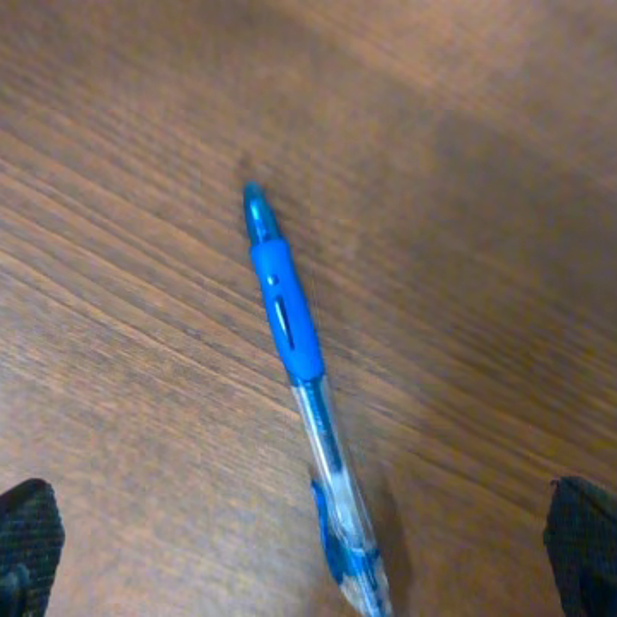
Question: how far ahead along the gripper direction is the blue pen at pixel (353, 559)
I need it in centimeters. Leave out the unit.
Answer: 4.6

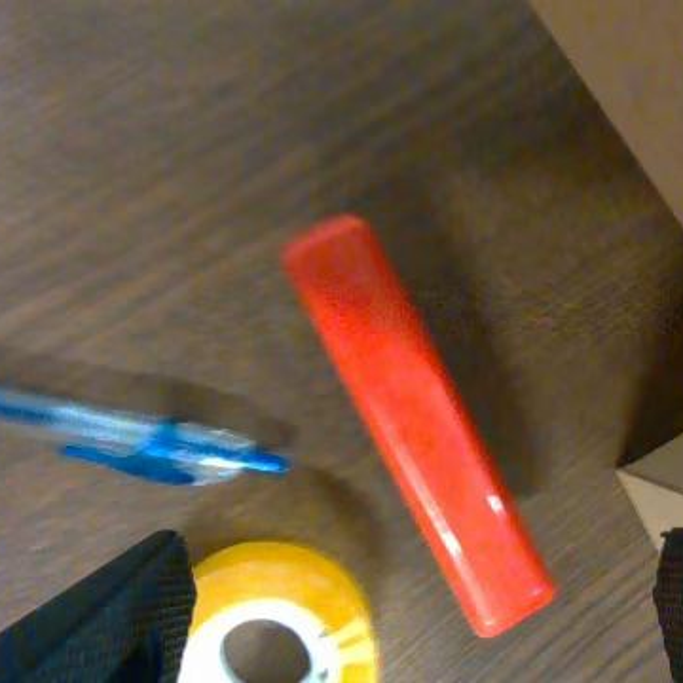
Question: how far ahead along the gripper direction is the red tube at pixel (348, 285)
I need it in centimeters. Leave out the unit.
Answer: 5.1

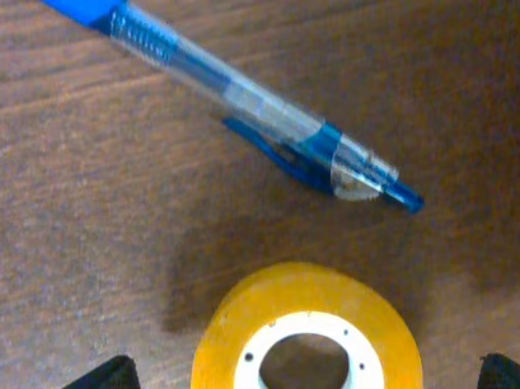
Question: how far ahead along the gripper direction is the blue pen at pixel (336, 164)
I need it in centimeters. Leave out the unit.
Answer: 3.0

